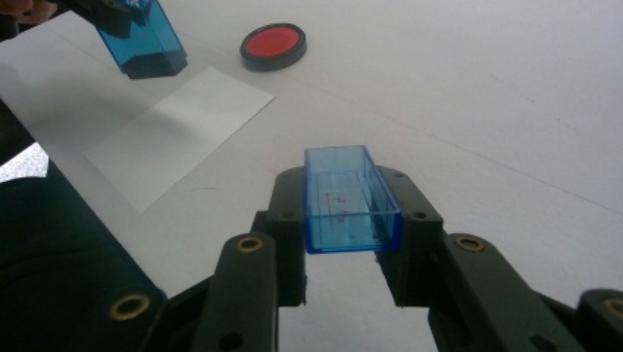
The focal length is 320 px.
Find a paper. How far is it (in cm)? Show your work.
Position in the image: (152, 151)
Edges: (112, 184), (233, 80)
Size in pixels = sqrt((233 - 112)**2 + (184 - 80)**2) = 160 px
True size ~ 14.5 cm
Depth = focal length * true size / size in pixels = 320 * 14.5 / 160 = 29.0 cm
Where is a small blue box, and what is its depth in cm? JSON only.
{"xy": [353, 217], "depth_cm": 8.0}
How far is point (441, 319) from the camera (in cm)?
7.1
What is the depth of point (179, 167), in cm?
25.7
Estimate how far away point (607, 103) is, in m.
0.226
